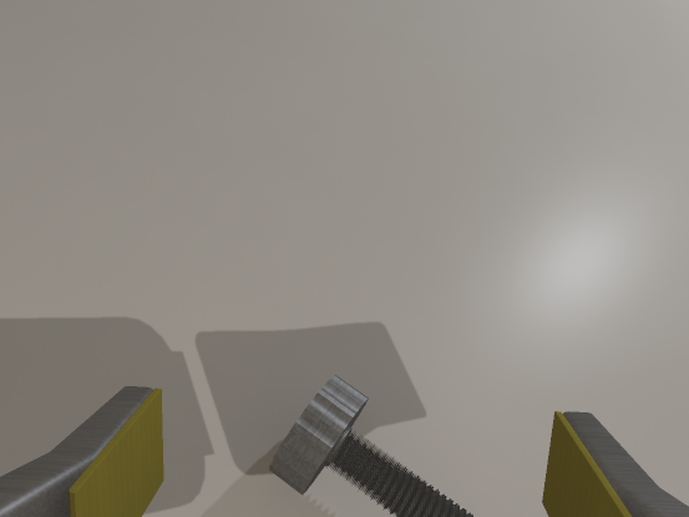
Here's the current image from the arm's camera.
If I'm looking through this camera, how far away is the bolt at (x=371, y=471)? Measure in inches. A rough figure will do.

6 inches

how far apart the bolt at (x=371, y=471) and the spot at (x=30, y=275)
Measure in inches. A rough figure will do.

5 inches

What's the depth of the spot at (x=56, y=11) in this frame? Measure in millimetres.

249 millimetres

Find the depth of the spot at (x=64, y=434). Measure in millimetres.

154 millimetres

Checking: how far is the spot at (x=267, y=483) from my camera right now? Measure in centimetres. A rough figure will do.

16 centimetres

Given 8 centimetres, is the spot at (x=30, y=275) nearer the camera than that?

No

